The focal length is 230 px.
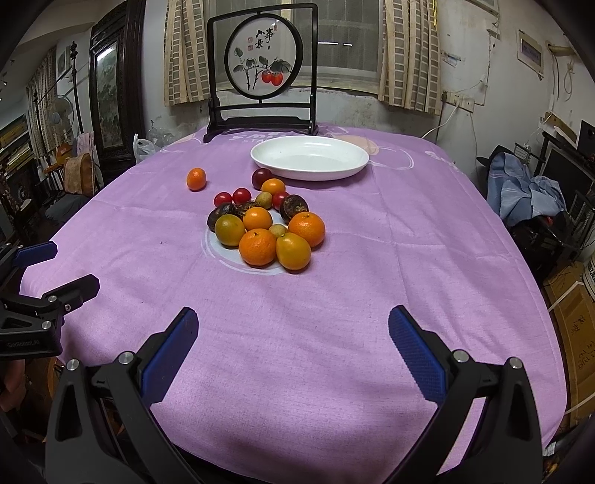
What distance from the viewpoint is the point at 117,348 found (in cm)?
15.7

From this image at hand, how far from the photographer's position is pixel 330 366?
164 millimetres

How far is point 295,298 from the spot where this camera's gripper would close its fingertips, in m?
0.094

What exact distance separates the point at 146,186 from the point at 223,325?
0.401m

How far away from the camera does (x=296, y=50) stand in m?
0.453

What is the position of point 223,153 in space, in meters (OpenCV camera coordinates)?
(-0.186, -0.234, 0.545)

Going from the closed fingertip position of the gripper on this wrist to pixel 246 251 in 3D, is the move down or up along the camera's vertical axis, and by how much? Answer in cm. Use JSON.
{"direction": "up", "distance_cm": 2.7}

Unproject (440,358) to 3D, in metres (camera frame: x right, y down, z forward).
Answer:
(0.052, 0.041, 0.062)

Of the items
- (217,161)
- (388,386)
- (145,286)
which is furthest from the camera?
(217,161)

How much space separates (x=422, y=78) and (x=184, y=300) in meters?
1.243

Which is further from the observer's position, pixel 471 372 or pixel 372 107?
pixel 372 107

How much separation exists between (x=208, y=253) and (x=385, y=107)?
4.057 ft

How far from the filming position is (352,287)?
229 millimetres

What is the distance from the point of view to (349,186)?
1.330 ft

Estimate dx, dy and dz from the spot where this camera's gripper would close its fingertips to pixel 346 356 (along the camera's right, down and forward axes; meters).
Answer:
(0.042, 0.058, 0.041)

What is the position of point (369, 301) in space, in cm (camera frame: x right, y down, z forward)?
(7.4, 5.8, 21.4)

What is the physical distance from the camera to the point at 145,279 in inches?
9.16

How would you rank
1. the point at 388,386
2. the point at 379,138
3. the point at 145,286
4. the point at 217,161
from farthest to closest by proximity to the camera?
the point at 379,138 > the point at 217,161 > the point at 145,286 > the point at 388,386

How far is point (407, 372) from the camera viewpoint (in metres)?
0.153

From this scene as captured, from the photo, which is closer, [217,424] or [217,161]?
[217,424]

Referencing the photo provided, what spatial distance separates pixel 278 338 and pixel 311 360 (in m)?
0.035

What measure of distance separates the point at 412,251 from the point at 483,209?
0.897 ft

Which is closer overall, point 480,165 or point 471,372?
point 471,372

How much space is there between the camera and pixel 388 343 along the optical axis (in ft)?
0.583

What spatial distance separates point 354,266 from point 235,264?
0.447 feet

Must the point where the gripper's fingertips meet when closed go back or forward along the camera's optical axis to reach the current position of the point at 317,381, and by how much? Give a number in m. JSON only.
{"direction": "forward", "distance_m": 0.025}

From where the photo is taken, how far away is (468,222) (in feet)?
1.039
